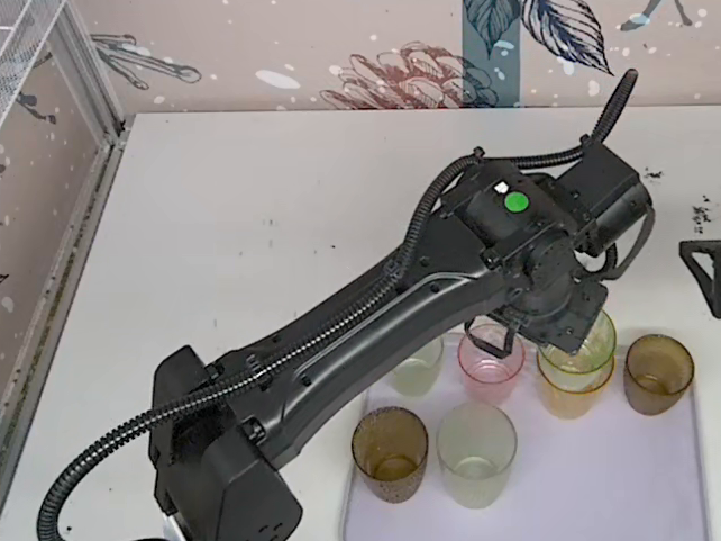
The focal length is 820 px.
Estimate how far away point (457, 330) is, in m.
0.52
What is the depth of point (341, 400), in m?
0.48
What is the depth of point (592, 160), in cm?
60.1
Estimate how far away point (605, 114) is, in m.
0.65
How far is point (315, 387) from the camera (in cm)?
46.8
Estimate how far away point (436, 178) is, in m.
0.55
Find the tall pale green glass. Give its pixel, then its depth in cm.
(475, 439), 81.4 cm
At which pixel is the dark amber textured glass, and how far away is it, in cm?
(659, 369), 91.8 cm
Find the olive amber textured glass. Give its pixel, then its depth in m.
(391, 451), 0.875 m
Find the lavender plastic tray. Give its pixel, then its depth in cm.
(609, 497), 86.5 cm
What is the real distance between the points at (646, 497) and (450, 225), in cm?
49.8
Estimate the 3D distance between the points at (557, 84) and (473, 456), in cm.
58.1
